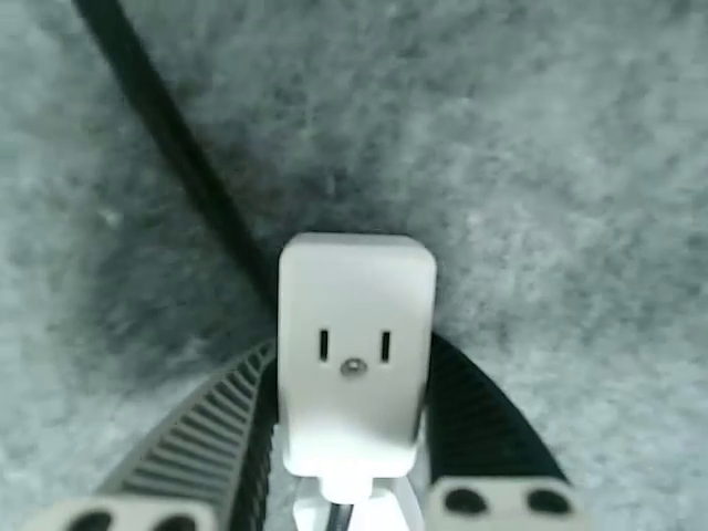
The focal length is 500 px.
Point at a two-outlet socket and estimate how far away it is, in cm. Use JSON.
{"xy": [357, 292], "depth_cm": 10.3}
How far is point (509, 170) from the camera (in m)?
0.12
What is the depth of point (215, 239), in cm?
13.4
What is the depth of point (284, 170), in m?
0.12
